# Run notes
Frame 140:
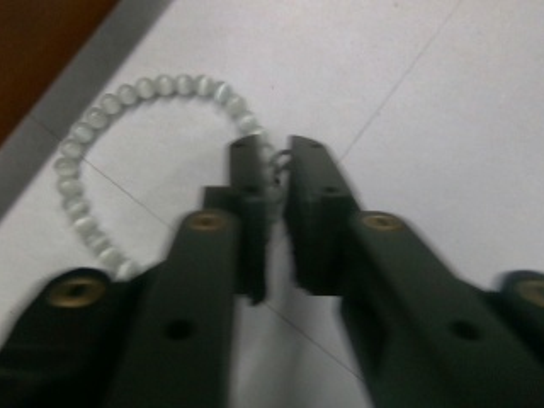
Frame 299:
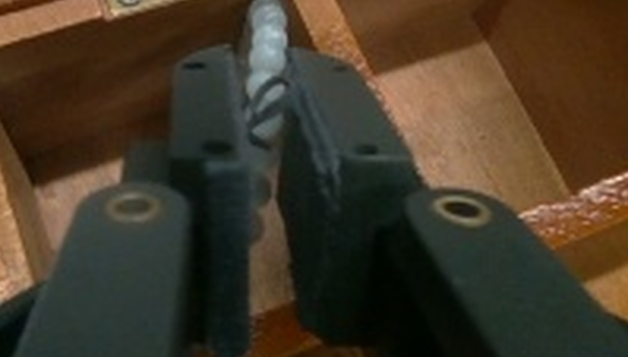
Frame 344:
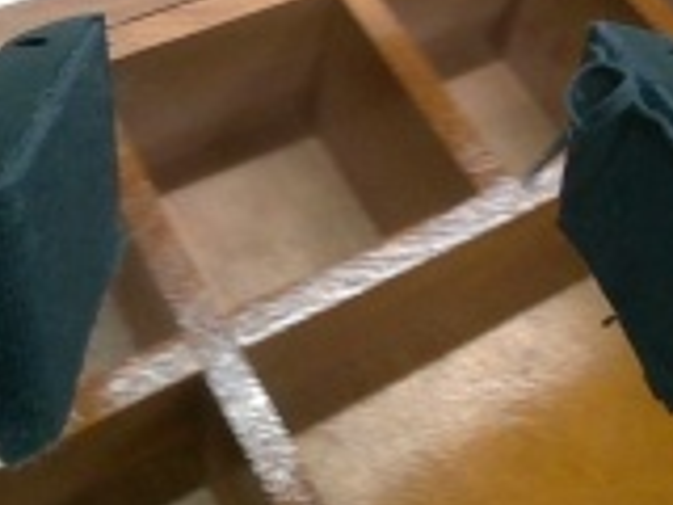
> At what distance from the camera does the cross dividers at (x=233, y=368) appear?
149 mm.
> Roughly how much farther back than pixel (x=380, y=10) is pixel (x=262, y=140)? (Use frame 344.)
36 mm more distance.
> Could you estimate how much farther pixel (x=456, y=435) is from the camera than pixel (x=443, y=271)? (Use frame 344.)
Pixel (x=456, y=435) is farther by 27 mm.
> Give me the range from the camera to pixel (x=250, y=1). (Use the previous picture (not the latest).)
It's roughly 127 mm from the lens.
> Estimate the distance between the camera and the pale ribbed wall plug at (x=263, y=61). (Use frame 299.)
Roughly 105 mm from the viewpoint.
